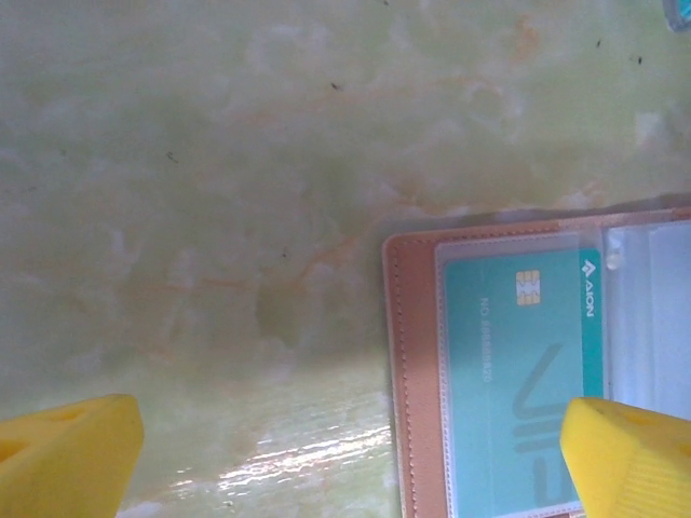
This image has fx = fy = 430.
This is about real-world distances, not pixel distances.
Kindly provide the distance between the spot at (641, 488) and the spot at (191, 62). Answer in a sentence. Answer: Measured in 3D, the distance from the spot at (641, 488) to the spot at (191, 62) is 5.6 in.
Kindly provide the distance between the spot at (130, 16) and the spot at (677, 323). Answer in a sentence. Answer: Measured in 3D, the distance from the spot at (130, 16) to the spot at (677, 323) is 8.2 in.
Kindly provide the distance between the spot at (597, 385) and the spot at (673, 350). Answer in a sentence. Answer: Measured in 3D, the distance from the spot at (597, 385) to the spot at (673, 350) is 1.4 in.
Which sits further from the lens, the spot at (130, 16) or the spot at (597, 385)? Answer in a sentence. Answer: Comparing how far the spot at (597, 385) and the spot at (130, 16) are from the camera, the farther is the spot at (597, 385).
